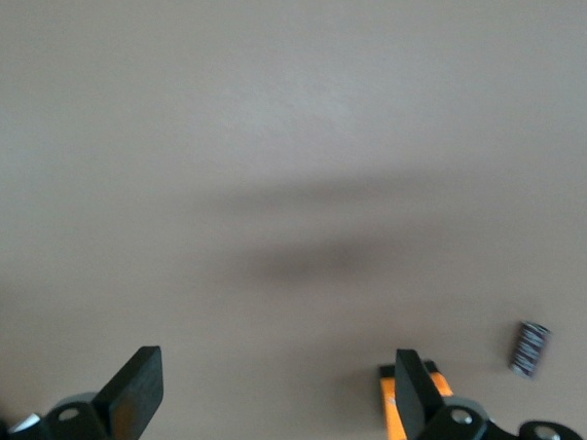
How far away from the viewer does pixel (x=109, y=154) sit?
Pixel (x=109, y=154) has a depth from the camera of 18.4 in.
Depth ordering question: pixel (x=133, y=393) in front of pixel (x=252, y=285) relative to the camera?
Yes.
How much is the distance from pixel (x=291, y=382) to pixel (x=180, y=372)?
distance from pixel (x=291, y=382) to pixel (x=180, y=372) is roughly 5.7 in
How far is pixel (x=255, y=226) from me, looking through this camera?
The distance from the camera to pixel (x=255, y=226) is 18.7 in.
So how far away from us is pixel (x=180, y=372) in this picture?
The distance from the camera to pixel (x=180, y=372) is 20.5 in.
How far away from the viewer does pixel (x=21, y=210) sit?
The picture puts pixel (x=21, y=210) at a depth of 19.2 in.
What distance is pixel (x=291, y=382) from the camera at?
From where the picture was taken, pixel (x=291, y=382) is about 20.2 in away.
